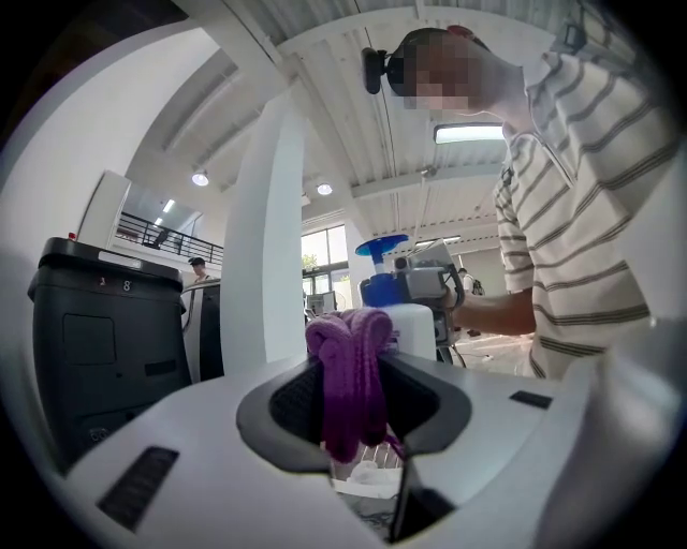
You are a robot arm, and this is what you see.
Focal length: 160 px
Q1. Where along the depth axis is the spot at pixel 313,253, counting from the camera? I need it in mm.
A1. around 6334 mm

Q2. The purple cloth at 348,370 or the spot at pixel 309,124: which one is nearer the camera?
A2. the purple cloth at 348,370

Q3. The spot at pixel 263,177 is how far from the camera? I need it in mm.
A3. around 527 mm

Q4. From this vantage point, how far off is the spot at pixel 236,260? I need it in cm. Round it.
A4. around 50 cm

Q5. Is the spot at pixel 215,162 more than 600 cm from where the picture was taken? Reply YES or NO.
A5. NO

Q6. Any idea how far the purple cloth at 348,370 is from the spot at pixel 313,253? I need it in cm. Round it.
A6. around 643 cm

